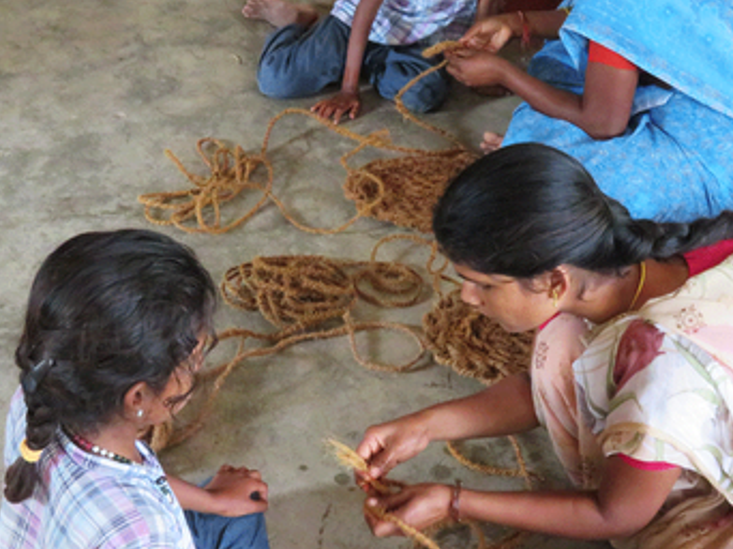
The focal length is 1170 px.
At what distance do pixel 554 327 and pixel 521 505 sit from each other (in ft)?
1.09

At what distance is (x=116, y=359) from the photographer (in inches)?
58.2

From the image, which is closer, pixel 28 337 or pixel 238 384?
pixel 28 337

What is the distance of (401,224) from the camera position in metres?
3.24

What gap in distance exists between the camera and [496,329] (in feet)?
9.40

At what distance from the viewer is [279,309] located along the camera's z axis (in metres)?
2.89

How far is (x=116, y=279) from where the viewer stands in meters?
1.47

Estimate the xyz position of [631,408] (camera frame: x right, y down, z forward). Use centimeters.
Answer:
(41, 21, 180)

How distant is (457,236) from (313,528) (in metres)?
0.80

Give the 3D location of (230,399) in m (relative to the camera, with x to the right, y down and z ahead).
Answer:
(-0.31, 0.29, 2.68)

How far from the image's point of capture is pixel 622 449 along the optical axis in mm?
1800

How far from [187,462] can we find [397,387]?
0.53 meters

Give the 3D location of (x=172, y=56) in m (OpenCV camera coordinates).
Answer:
(-0.65, -0.72, 3.93)

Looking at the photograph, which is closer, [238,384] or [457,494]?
[457,494]

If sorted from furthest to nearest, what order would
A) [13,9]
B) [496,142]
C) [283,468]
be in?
[13,9]
[496,142]
[283,468]

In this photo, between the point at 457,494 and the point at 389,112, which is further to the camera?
the point at 389,112

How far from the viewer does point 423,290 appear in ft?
9.94

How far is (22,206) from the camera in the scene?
322 cm

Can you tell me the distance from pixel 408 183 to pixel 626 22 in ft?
2.66

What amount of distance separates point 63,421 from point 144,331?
0.63ft

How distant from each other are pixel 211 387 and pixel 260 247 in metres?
0.56

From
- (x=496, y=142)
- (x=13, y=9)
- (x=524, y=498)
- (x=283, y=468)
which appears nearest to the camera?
(x=524, y=498)

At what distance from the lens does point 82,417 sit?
1.54m
